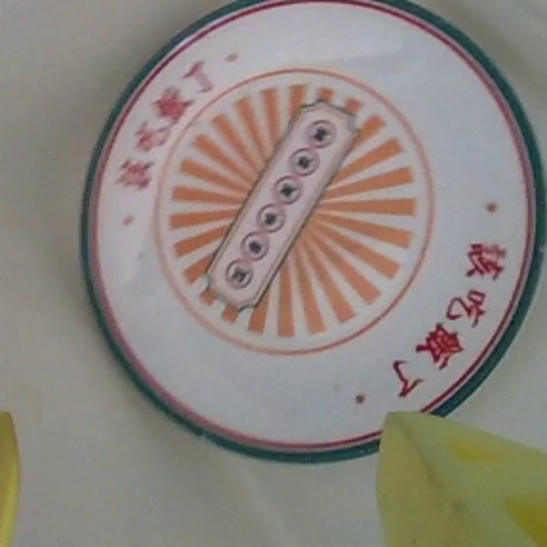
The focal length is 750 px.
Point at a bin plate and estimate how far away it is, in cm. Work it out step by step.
Location: (317, 225)
Endpoints: (82, 222), (546, 222)
Apparent size = 546 - 82 = 464 px
Physical size ≈ 19.0 cm
Depth = focal length · physical size / apparent size = 750 · 19.0 / 464 = 30.7 cm
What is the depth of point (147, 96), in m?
0.334
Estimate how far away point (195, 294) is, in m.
0.321
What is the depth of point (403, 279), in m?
0.286
